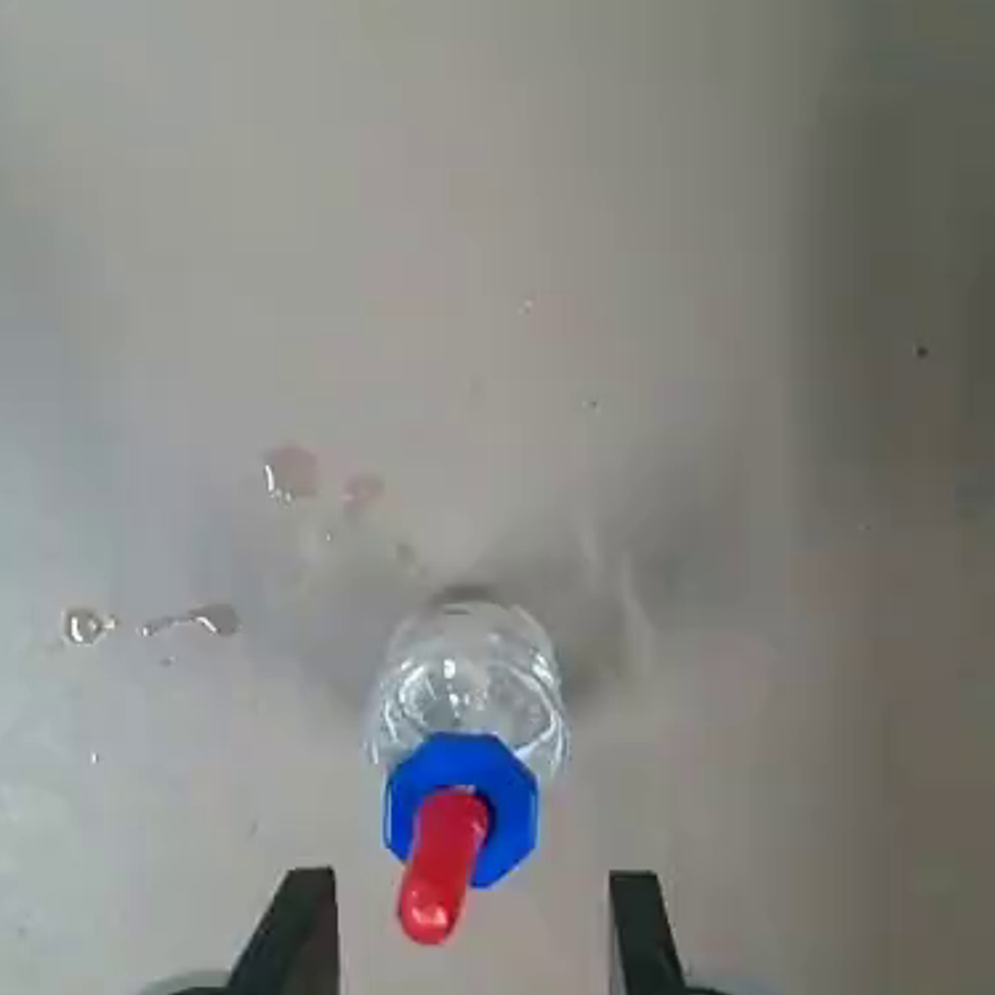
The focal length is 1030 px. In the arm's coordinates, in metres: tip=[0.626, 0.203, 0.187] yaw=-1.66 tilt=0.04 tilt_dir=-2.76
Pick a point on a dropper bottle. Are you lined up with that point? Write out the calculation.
Dropper bottle: pixel (472, 711)
Where the gripper would land: (489, 743)
Error right in the picture: about -0.005 m
Error up in the picture: about 0.001 m
Picture right, in the arm's axes = (cos(yaw), sin(yaw)) = (cos(-1.66), sin(-1.66)) = (-0.089, -0.996)
Picture up, in the arm's axes = (-sin(yaw), cos(yaw)) = (0.996, -0.089)
Move = error right * picture right + error up * picture up = -0.005 * (-0.089, -0.996) + 0.001 * (0.996, -0.089) = (0.001, 0.005) m
Target = tip + move = (0.626, 0.203) + (0.001, 0.005) = (0.627, 0.208) m
Length of the move = sqrt(0.001^2 + 0.005^2) = 0.005 m
Lined up (within 0.02 m)? 0.005 < 0.02, so yes
